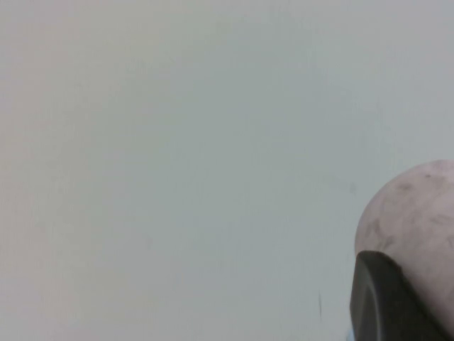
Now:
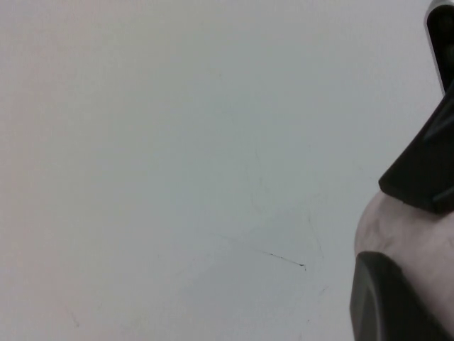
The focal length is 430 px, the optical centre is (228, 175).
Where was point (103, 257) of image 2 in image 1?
[169, 170]
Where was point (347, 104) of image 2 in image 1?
[415, 12]
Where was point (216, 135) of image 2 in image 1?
[275, 49]
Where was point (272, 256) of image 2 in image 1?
[328, 170]
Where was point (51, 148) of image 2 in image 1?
[115, 65]
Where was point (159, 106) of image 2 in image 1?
[217, 19]
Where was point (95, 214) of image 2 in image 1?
[160, 130]
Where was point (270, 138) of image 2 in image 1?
[331, 51]
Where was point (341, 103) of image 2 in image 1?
[409, 11]
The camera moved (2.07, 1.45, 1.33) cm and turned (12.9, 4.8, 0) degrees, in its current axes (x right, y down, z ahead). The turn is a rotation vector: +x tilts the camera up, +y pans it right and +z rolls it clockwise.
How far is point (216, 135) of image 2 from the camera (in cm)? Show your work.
In image 1: (275, 49)
Lens distortion: small
Corrected for the turn = (275, 49) rotated by (-12.9, -4.8, 0) degrees = (238, 150)
Disparity in x = 238 - 216 = 22 px
Pixels from centre = 238 - 228 = 10 px
Depth = (focal length × move right - pixels from centre × move ahead) / disparity = (430 × 2.07 - 10 × 1.33) / 22 = (890.1 - 13.3) / 22 = 876.8 / 22 = 39.9 cm
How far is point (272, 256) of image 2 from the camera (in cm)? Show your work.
In image 1: (328, 170)
Lens distortion: small
Corrected for the turn = (328, 170) rotated by (-12.9, -4.8, 0) degrees = (292, 268)
Disparity in x = 292 - 272 = 20 px
Pixels from centre = 292 - 228 = 64 px
Depth = (focal length × move right - pixels from centre × move ahead) / disparity = (430 × 2.07 - 64 × 1.33) / 20 = (890.1 - 85.12) / 20 = 804.98 / 20 = 40.2 cm
